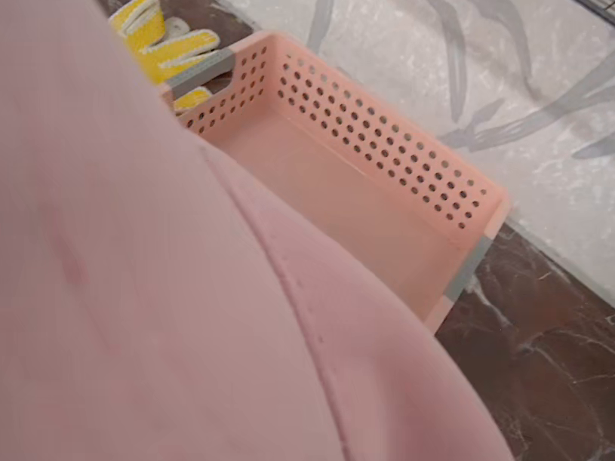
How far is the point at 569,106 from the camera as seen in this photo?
19.39 inches

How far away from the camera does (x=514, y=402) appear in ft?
1.41

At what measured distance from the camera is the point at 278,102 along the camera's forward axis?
573mm

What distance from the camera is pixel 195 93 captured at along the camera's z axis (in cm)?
48.7

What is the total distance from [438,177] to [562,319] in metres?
0.19

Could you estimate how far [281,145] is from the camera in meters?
0.55

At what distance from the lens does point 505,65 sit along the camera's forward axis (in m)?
0.52

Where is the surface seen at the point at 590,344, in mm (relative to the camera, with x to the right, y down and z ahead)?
(287, 108, 482)

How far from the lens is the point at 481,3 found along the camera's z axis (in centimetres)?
50.2

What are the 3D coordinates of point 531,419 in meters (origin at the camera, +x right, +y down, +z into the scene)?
(0.199, 0.156, 0.423)

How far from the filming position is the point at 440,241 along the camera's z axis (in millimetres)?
514

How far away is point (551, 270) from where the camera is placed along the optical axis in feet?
1.74

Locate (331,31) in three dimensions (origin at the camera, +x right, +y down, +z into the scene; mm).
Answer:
(33, -226, 636)

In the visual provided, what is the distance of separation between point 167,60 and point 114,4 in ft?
0.41
